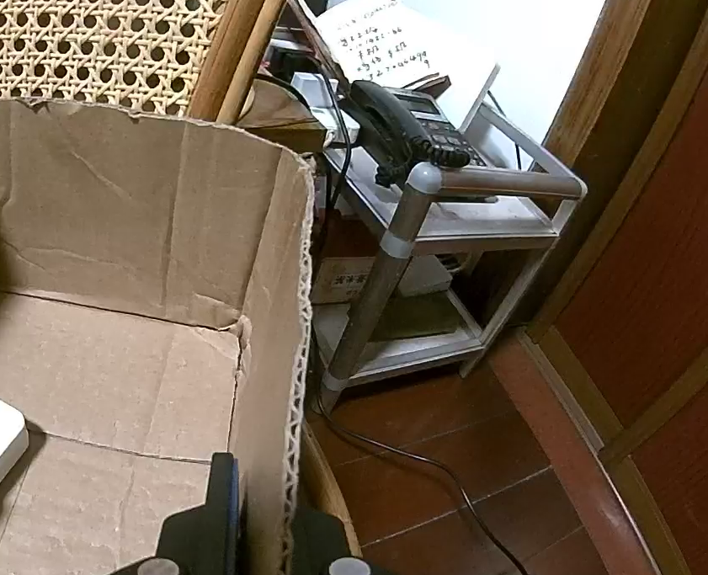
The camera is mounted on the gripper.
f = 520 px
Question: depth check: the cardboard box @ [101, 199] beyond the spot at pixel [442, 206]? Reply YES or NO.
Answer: NO

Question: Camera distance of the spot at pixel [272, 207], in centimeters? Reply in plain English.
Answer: The distance between the lens and the spot at pixel [272, 207] is 20.5 cm.

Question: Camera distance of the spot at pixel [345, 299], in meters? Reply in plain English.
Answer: In camera coordinates, the spot at pixel [345, 299] has a depth of 0.831 m.

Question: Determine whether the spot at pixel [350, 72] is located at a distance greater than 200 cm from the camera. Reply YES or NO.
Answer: NO

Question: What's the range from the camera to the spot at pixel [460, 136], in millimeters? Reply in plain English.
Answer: The spot at pixel [460, 136] is at a depth of 758 mm.

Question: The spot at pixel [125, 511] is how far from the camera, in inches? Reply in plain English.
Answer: Seen from the camera, the spot at pixel [125, 511] lies at a depth of 6.4 in.

